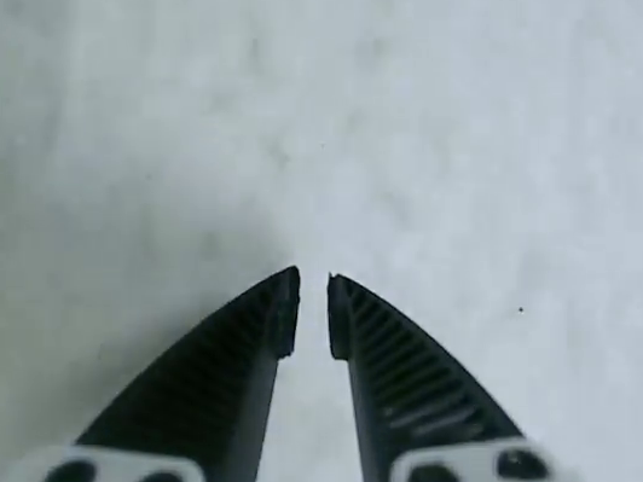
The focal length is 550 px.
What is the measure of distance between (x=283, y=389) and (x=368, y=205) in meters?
0.06

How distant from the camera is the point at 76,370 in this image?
0.14 meters

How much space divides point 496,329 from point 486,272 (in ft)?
0.06

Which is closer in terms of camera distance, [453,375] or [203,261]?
[453,375]

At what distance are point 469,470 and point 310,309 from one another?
8.1 cm

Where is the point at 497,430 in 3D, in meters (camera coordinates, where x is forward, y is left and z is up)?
(0.086, -0.027, -0.029)

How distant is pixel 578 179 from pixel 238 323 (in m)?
0.12

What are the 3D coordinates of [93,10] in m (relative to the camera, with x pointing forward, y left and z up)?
(0.145, 0.060, 0.061)

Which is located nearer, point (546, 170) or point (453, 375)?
point (453, 375)

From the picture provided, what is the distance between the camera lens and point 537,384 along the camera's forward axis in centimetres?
16.9

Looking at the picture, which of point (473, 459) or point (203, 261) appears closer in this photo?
point (473, 459)

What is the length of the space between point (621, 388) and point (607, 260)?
4.1 cm

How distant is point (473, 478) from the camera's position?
76 millimetres

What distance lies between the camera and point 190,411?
9.2 cm

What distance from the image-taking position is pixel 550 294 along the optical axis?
0.567 feet

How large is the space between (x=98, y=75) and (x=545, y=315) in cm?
14.7

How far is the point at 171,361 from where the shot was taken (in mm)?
103

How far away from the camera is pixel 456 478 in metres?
0.08

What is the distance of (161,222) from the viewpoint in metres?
0.14

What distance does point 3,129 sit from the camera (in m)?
0.14

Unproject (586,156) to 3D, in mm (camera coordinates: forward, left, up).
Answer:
(180, -88, 28)
